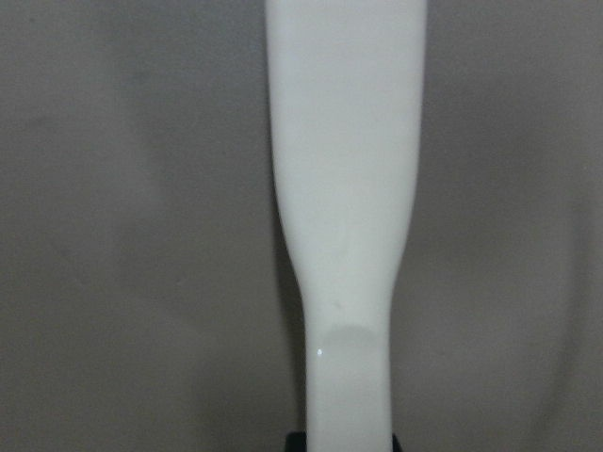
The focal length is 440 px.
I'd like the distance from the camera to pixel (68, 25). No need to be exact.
18 cm
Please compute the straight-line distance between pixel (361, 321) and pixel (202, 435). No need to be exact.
12 cm
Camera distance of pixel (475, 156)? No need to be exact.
19 cm
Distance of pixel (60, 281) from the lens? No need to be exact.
20 cm
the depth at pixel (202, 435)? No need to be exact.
21 cm
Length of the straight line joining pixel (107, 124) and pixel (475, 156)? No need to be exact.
16 cm
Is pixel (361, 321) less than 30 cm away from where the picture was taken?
Yes
